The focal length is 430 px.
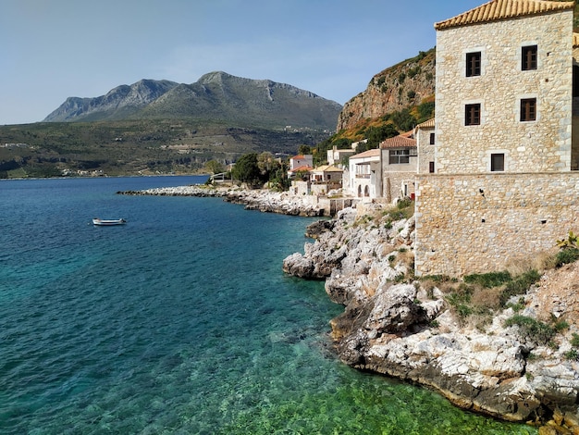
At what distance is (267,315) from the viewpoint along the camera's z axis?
23.0 meters

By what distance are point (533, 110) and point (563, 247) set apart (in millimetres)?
5983

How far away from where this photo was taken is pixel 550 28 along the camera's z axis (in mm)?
17953

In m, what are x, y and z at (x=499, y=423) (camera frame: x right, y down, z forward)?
(6.49, 6.35, 13.20)

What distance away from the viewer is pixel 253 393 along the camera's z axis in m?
15.3

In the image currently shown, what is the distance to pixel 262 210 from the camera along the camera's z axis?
7069cm

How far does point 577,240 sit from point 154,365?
59.0 feet

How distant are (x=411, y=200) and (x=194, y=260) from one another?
18232mm

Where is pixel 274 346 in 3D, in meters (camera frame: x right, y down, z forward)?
(-0.68, 5.73, 18.98)

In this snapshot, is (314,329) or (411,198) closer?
(314,329)

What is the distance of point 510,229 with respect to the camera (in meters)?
18.2

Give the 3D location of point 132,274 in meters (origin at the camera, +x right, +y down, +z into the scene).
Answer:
(-11.70, 4.24, 31.92)

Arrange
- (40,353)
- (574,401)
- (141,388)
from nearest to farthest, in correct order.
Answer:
(574,401), (141,388), (40,353)

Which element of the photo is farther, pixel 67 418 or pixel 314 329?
pixel 314 329

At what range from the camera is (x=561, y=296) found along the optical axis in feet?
51.1

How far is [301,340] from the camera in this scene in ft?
64.1

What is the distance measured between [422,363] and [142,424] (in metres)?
9.82

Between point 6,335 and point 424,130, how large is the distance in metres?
30.8

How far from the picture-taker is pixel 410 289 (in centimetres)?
1875

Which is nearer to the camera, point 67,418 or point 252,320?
point 67,418

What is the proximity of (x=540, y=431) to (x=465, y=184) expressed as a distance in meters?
9.80

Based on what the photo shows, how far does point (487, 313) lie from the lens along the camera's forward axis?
16516 mm

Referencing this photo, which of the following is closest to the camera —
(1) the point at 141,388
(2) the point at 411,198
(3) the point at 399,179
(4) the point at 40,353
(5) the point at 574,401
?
(5) the point at 574,401
